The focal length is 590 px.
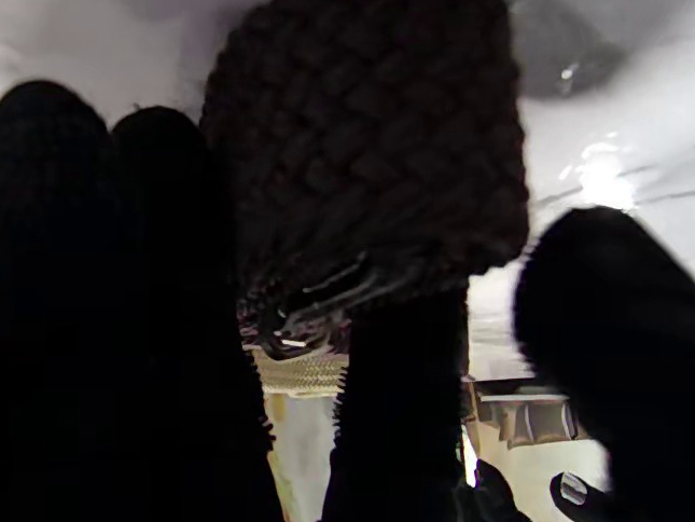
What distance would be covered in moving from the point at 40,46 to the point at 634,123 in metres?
0.113

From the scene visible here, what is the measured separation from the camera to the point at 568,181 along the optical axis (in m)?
0.160

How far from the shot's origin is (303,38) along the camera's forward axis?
7.4 centimetres

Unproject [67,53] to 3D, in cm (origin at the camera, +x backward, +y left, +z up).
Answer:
(-8.3, 4.2, 3.2)

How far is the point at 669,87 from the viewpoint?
0.119 m

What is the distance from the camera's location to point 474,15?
7.8 cm

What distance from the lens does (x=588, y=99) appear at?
4.76 inches

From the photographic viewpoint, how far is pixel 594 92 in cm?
11.7

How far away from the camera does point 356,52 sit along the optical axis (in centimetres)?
7.3

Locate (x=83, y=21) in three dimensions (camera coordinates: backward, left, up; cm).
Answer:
(-7.7, 3.6, 3.4)

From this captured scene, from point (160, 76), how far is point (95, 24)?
1.5 cm

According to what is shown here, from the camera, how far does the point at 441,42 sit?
7.4 centimetres

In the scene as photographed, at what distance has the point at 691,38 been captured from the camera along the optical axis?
10.5 cm

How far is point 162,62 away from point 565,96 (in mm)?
72

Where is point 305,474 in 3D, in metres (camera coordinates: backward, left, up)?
(-1.261, 0.093, -0.452)
